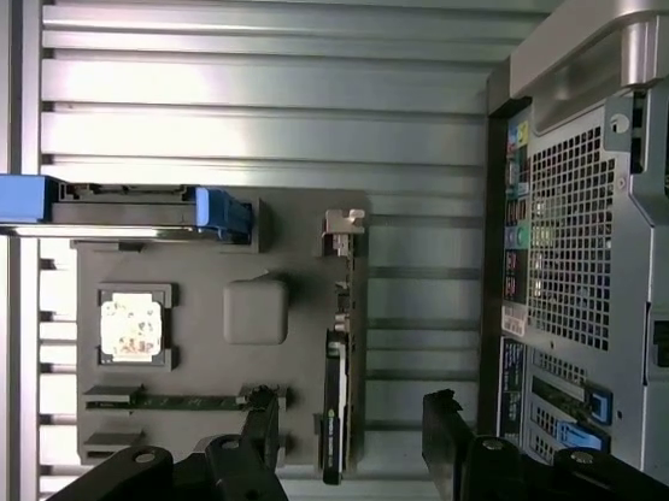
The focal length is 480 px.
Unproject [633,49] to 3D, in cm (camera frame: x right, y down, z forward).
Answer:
(13.0, -8.7, 21.0)

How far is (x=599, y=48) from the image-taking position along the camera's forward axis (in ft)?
0.755

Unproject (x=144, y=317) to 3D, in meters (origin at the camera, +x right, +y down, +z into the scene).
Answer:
(-0.136, 0.048, 0.335)

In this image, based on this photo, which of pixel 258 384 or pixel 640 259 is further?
pixel 258 384

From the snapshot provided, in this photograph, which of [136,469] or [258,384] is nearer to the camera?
[136,469]

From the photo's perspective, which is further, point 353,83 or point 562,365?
point 353,83

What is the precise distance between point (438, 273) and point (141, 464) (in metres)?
0.299

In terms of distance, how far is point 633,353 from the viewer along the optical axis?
0.208m

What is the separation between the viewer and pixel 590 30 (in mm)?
225

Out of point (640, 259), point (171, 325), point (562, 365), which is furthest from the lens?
point (171, 325)

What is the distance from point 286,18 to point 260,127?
84 millimetres

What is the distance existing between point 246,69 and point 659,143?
272mm

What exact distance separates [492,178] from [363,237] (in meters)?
0.103

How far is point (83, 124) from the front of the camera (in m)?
0.355

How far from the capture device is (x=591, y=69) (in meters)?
0.244

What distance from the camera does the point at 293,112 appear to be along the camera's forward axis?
361 mm

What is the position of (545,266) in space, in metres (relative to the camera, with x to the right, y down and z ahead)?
(0.129, 0.010, 0.291)

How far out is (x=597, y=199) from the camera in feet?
0.780

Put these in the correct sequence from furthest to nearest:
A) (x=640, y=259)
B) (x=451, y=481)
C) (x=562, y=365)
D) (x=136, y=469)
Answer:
(x=562, y=365), (x=640, y=259), (x=451, y=481), (x=136, y=469)

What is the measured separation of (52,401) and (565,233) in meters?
0.379

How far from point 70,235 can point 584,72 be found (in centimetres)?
26.5

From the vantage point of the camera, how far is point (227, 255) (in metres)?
0.354

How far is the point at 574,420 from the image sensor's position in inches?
11.33
